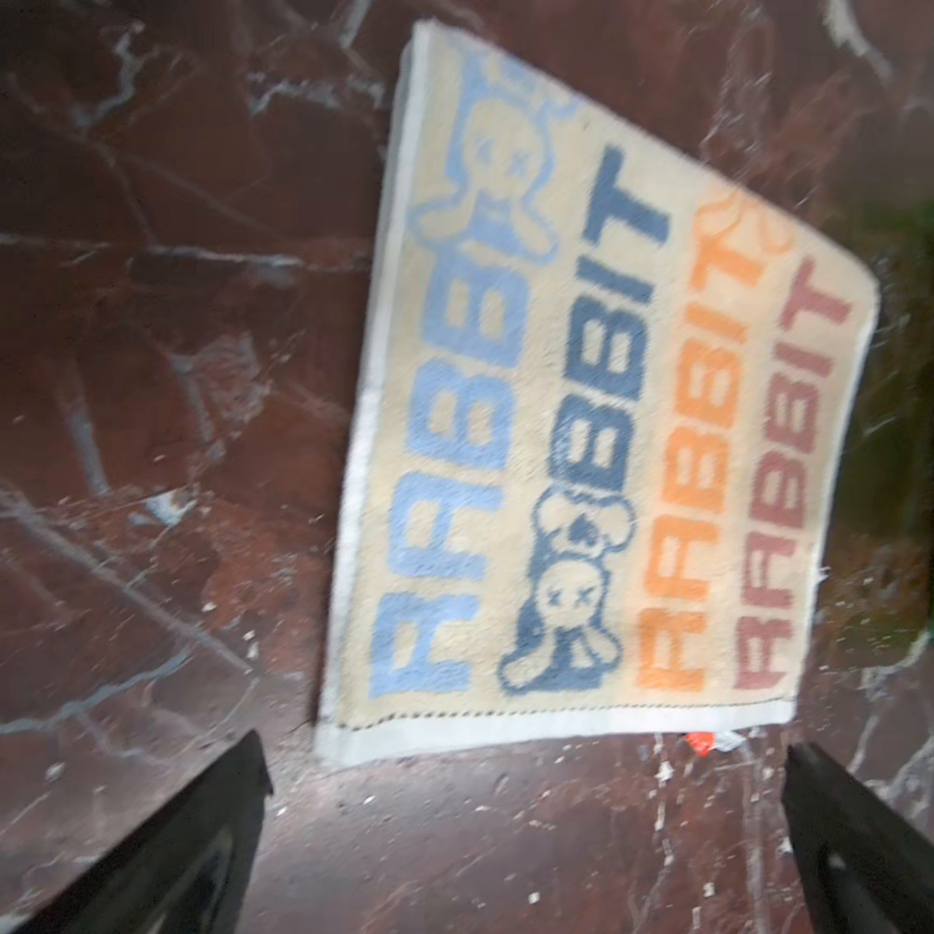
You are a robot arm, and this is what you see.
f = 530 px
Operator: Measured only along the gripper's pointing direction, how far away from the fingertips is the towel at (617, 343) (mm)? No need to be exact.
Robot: About 170 mm.
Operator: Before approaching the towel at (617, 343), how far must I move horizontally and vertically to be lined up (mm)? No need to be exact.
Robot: Right 44 mm and up 30 mm.
